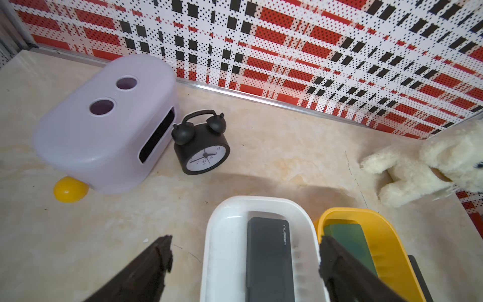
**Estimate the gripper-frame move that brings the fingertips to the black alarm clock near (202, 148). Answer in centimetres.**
6.3 cm to the left / 2.6 cm down / 16.6 cm forward

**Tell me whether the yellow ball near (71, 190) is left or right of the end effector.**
Left

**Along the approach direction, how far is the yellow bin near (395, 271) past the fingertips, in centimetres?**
10.6 cm

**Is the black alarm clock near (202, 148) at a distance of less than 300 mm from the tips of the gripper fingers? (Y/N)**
Y

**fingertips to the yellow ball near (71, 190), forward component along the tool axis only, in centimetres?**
9.6 cm

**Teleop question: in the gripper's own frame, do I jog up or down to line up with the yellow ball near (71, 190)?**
Down

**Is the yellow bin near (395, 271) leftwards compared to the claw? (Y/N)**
N

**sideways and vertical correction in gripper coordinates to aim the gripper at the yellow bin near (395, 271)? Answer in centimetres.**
25.6 cm to the right / 21.5 cm down

